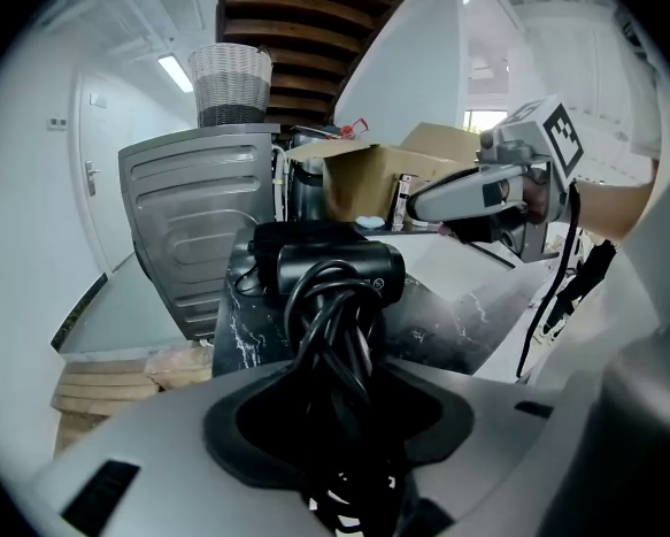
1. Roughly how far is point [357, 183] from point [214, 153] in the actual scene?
19.5 inches
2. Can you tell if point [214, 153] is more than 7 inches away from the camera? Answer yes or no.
Yes
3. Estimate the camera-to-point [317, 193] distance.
55.8 inches
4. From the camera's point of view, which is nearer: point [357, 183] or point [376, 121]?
Point [357, 183]
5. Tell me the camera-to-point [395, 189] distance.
21.7 inches
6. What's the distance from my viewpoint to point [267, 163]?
19.3 inches
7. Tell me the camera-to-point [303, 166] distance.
55.2 inches
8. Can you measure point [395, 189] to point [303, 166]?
45.7 inches
